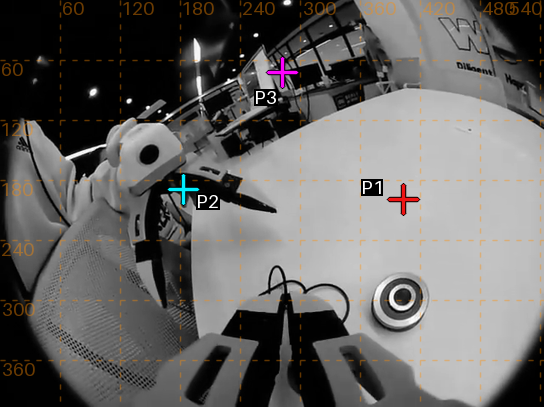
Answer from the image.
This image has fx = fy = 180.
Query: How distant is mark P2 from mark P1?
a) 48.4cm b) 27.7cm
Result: b
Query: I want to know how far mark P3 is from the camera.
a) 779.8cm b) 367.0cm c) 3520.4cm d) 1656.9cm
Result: b
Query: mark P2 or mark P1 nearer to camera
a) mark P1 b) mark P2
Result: a
